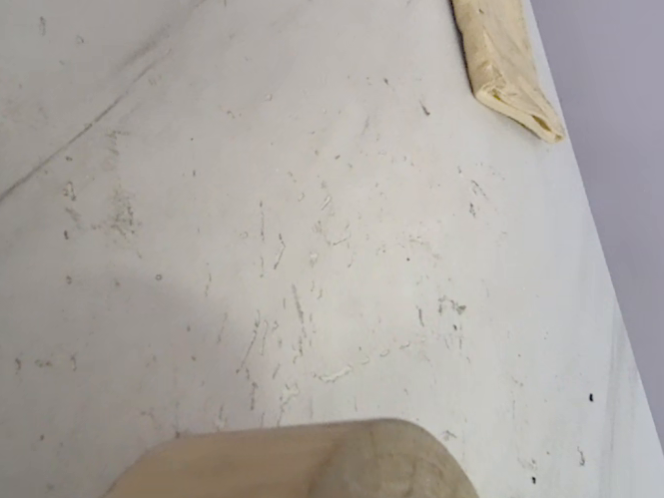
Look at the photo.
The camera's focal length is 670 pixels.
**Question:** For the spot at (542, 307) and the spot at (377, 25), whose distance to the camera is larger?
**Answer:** The spot at (542, 307) is further.

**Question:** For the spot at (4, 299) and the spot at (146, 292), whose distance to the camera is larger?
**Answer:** The spot at (146, 292) is further.

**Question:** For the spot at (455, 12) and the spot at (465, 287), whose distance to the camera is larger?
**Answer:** The spot at (455, 12) is further.

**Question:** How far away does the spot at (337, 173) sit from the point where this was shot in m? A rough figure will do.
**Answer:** Approximately 0.25 meters.

